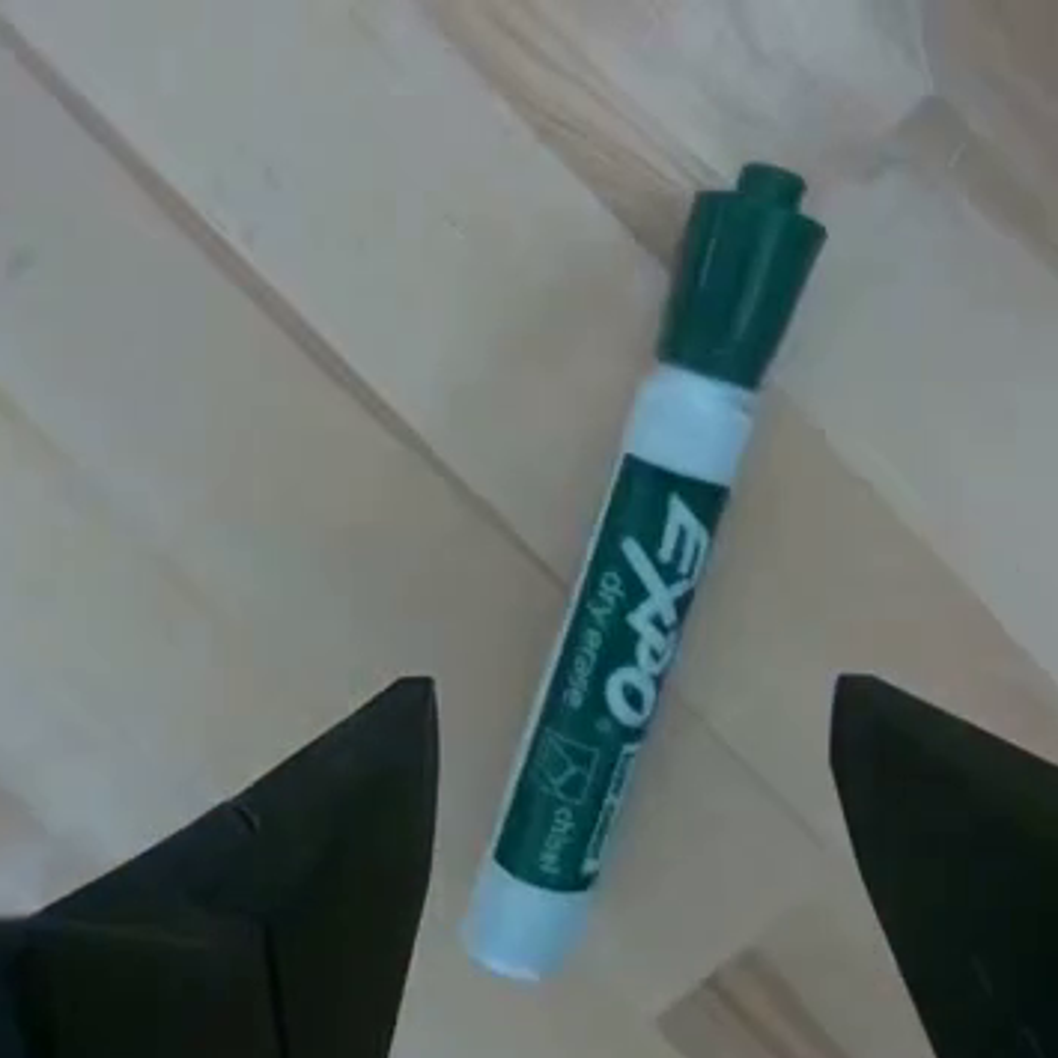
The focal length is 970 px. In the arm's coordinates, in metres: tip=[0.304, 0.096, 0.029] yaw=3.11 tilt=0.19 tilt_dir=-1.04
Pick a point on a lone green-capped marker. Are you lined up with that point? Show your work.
Lone green-capped marker: at (645, 672)
Spot straight below the gripper: (637, 632)
Error right in the picture ≈ 0.001 m
Error up in the picture ≈ -0.006 m
Picture right, in the arm's axes = (cos(yaw), sin(yaw)) = (cos(3.11), sin(3.11)) = (-1.000, 0.032)
Picture up, in the arm's axes = (-sin(yaw), cos(yaw)) = (-0.032, -1.000)
Move = error right × picture right + error up × picture up = 0.001 × (-1.000, 0.032) + (-0.006) × (-0.032, -1.000) = (-0.001, 0.006) m
New position = tip + move = (0.304, 0.096) + (-0.001, 0.006) = (0.303, 0.102) m
Distance to move = √((-0.001)² + 0.006²) = 0.006 m
Lined up (within 0.02 m)? 0.006 < 0.02, so yes
